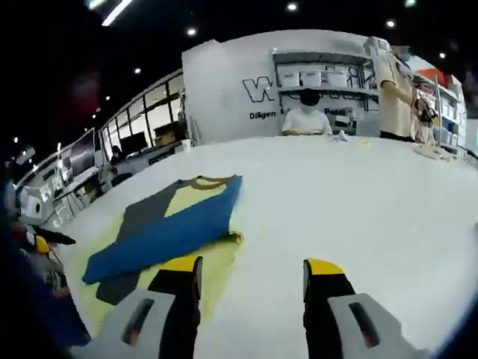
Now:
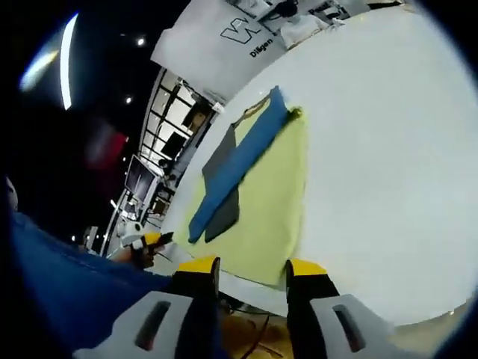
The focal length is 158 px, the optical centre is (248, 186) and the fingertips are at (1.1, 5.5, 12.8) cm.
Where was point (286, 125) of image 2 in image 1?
[218, 242]
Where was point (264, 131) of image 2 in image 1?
[201, 225]
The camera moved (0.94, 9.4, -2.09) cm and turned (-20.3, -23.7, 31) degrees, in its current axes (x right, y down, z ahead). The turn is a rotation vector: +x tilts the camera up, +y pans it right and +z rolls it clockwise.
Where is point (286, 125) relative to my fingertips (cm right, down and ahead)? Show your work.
Match in image 1: (218, 242)
Lens distortion: too large to triangulate
Estimated depth ≈ 24.3 cm
Right of the camera ≈ 6.3 cm
Down from the camera ≈ -10.2 cm
From the fingertips = (right, down, depth) - fingertips = (6.3, -10.2, 24.3) - (1.1, 5.5, 12.8) = (5.2, -15.7, 11.5) cm
If I closed now, would that point be between the fingertips? no
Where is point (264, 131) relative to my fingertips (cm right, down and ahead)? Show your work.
Match in image 1: (201, 225)
Lens distortion: too large to triangulate
Estimated depth ≈ 27.5 cm
Right of the camera ≈ 3.0 cm
Down from the camera ≈ -10.1 cm
From the fingertips = (right, down, depth) - fingertips = (3.0, -10.1, 27.5) - (1.1, 5.5, 12.8) = (1.9, -15.6, 14.7) cm
If I closed now, would that point be between the fingertips? no
